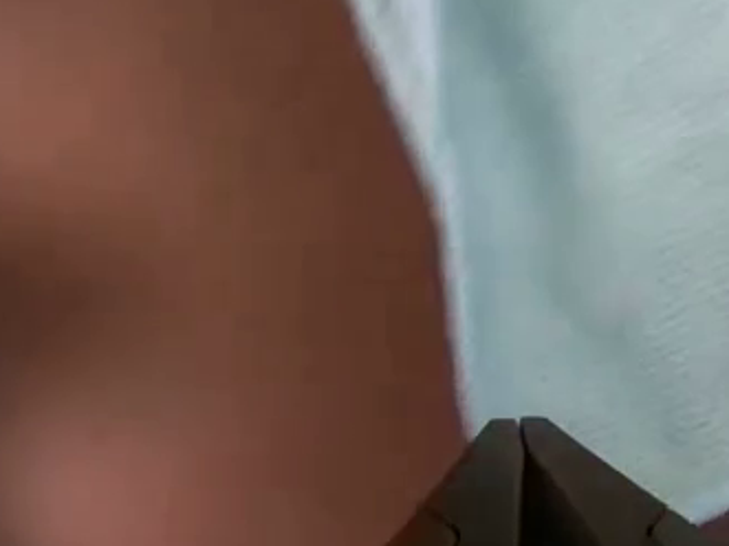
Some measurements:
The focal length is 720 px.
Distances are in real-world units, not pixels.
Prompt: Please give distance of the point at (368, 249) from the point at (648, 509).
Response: ~3.5 in.

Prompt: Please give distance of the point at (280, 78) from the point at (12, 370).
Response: ~4.6 in.

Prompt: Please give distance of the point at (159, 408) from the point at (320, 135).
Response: ~3.2 in.

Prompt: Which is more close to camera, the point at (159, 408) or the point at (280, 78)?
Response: The point at (280, 78).

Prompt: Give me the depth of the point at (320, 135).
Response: ~6.0 in.

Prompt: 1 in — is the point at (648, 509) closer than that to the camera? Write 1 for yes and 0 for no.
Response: 0

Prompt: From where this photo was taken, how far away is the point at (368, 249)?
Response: ~5.9 in.

